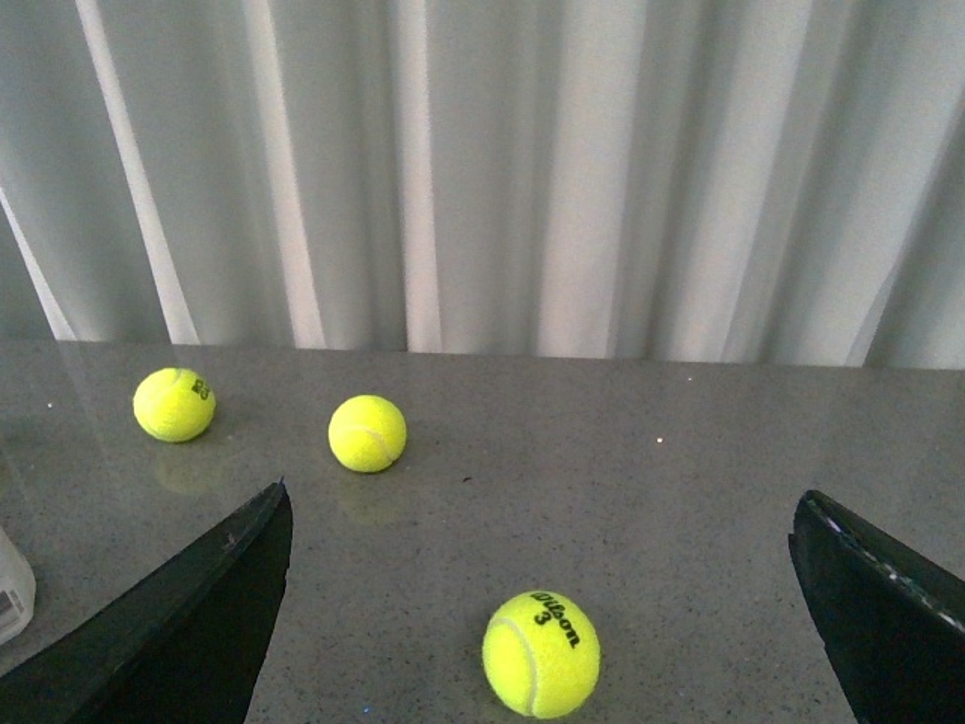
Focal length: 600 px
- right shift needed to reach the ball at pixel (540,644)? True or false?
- true
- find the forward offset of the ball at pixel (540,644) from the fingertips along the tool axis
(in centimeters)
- 13.0 centimeters
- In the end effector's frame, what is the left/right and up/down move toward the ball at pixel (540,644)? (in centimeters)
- right by 2.3 centimeters and down by 22.2 centimeters
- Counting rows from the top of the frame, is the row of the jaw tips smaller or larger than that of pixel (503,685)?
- smaller
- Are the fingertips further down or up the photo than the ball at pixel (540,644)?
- up
